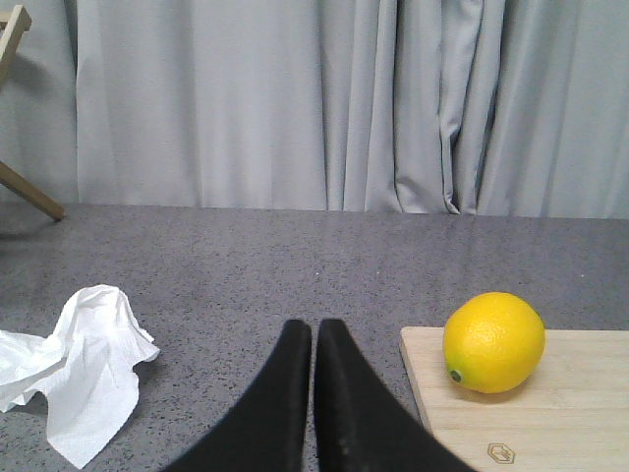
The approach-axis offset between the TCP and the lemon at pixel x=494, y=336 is 8 in.
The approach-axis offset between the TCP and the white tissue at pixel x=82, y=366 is 8 in.
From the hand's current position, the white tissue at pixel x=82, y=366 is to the left.
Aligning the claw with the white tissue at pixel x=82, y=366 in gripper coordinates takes 7 in left and 6 in down.
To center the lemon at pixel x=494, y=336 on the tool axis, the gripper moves 5 in right and 5 in down.
